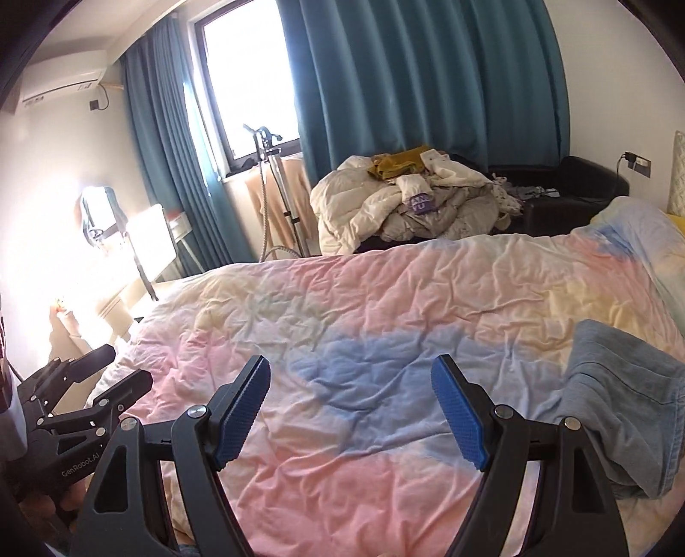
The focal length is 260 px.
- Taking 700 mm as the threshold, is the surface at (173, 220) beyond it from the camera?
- Yep.
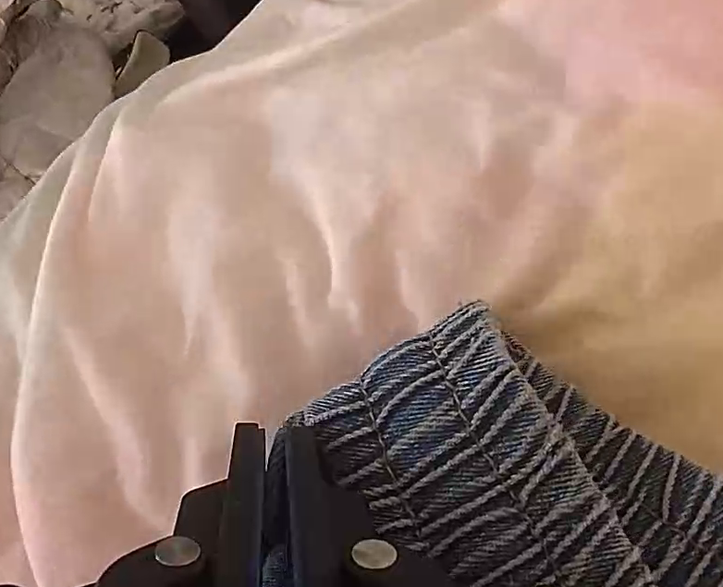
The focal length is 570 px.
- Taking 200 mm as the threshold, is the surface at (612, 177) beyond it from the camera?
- Nope.
